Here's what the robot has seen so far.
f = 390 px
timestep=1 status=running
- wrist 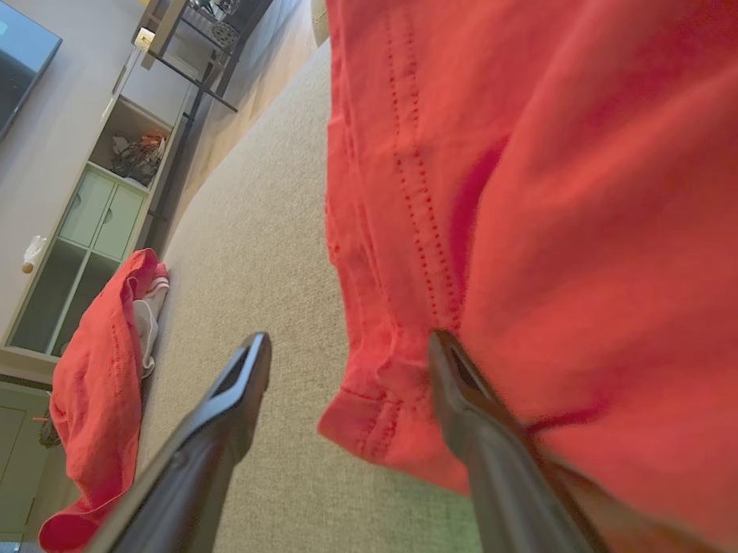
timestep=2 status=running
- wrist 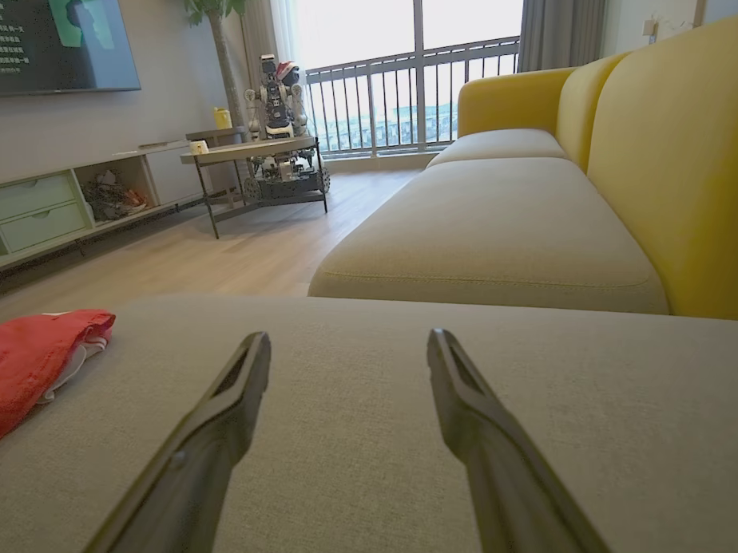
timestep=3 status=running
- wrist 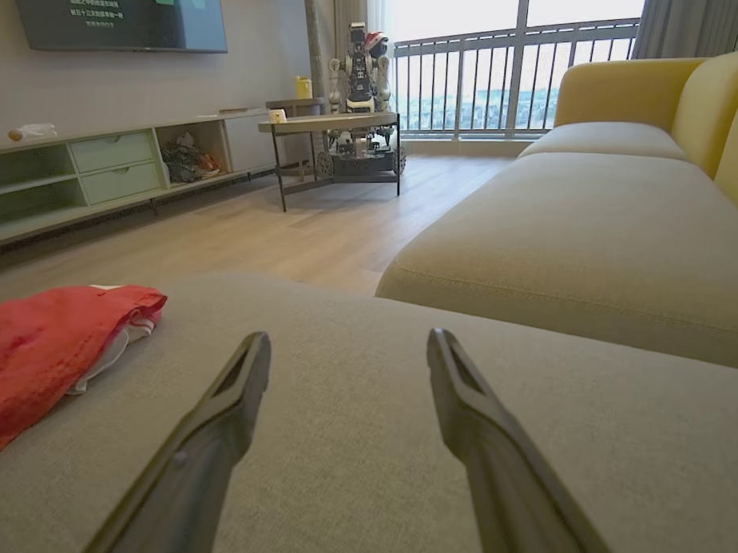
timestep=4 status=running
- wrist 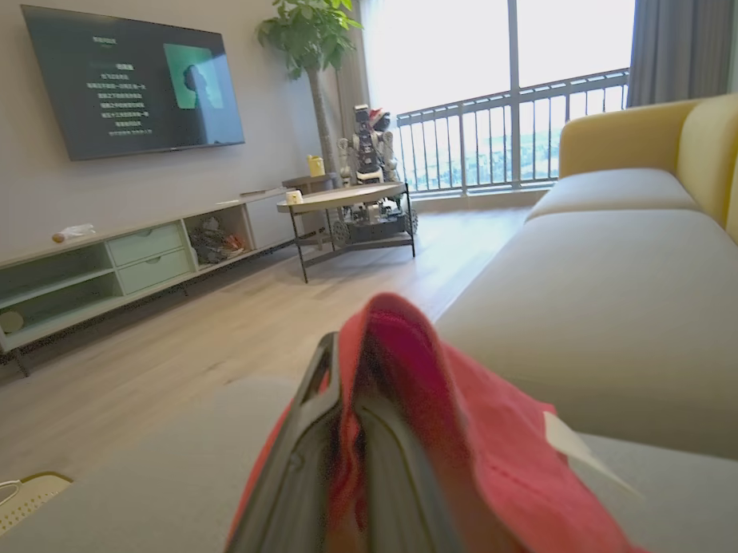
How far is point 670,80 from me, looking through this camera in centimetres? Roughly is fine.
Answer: Roughly 295 cm.
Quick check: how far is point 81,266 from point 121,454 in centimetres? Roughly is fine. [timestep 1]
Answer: Straight line: 203 cm.
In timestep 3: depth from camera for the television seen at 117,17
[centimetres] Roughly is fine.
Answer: Roughly 214 cm from the viewpoint.
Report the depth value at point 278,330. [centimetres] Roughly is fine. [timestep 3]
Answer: Its depth is about 37 cm.
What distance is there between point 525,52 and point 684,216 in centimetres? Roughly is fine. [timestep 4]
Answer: About 296 cm.
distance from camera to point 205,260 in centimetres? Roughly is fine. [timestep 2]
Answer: Roughly 192 cm from the viewpoint.
